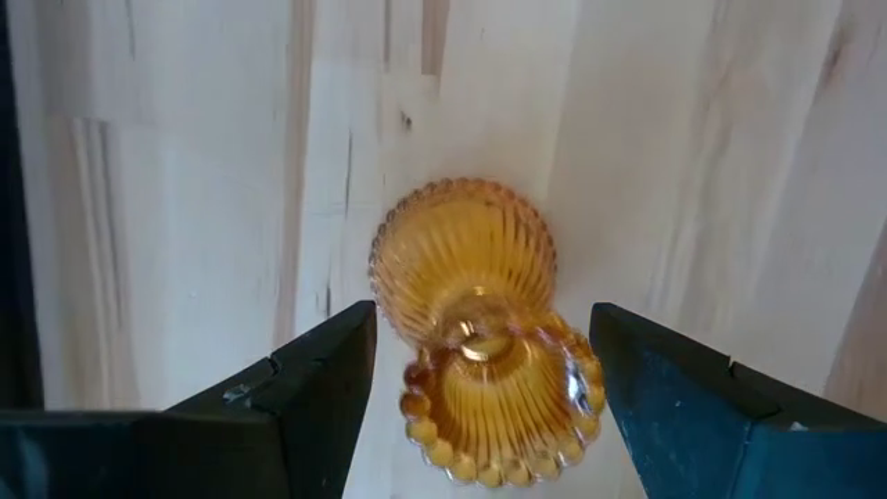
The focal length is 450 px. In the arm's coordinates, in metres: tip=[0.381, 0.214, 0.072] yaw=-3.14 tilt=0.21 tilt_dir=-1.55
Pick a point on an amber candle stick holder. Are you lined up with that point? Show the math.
Amber candle stick holder: pixel (503, 383)
Spot straight below the gripper: (488, 331)
Gap right in the picture ≈ 0.002 m
Gap up in the picture ≈ -0.007 m
Picture right, in the arm's axes = (cos(yaw), sin(yaw)) = (cos(-3.14), sin(-3.14)) = (-1.000, -0.002)
Picture up, in the arm's axes = (-sin(yaw), cos(yaw)) = (0.002, -1.000)
Move = gap right × picture right + gap up × picture up = 0.002 × (-1.000, -0.002) + (-0.007) × (0.002, -1.000) = (-0.002, 0.007) m
Goal = tip + move = (0.381, 0.214) + (-0.002, 0.007) = (0.379, 0.221) m
Distance to move = √((-0.002)² + 0.007²) = 0.007 m
Lined up (within 0.02 m)? 0.007 < 0.02, so yes
